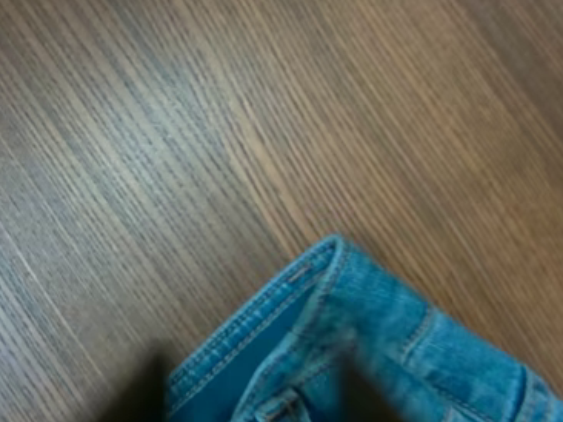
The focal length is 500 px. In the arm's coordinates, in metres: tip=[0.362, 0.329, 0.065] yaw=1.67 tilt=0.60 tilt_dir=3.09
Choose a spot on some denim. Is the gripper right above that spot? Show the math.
Denim: pixel (253, 385)
Going straight down, the gripper lands at: (231, 315)
Offset right in the image ≈ 0.008 m
Offset up in the image ≈ -0.022 m
Image right, in the arm's axes = (cos(yaw), sin(yaw)) = (cos(1.67), sin(1.67)) = (-0.099, 0.995)
Image up, in the arm's axes = (-sin(yaw), cos(yaw)) = (-0.995, -0.099)
Move = offset right × image right + offset up × image up = 0.008 × (-0.099, 0.995) + (-0.022) × (-0.995, -0.099) = (0.021, 0.010) m
New position = tip + move = (0.362, 0.329) + (0.021, 0.010) = (0.383, 0.339) m
Distance to move = √(0.021² + 0.010²) = 0.023 m
Lined up (within 0.02 m)? 0.023 ≥ 0.02, so no
